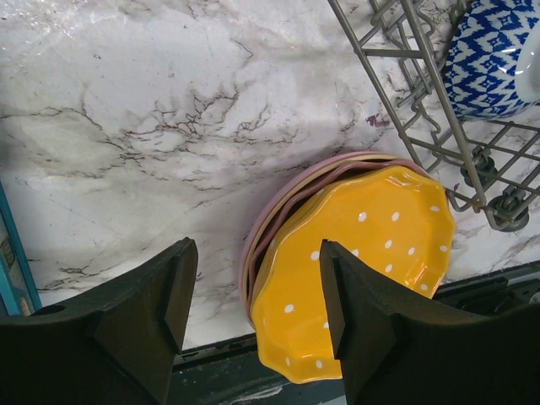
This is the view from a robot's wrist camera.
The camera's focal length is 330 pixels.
### What lateral offset separates the patterned bowl at pixel [492, 78] from the gripper's fingertips? Report lengths in millimeters.
181 to the right

### Current distance from fingertips to the orange white-dotted scalloped plate at pixel [389, 214]? Report lengths in millimeters.
153

### Estimate the camera's range to the patterned bowl at pixel [492, 78]. Report lengths in millimeters.
259

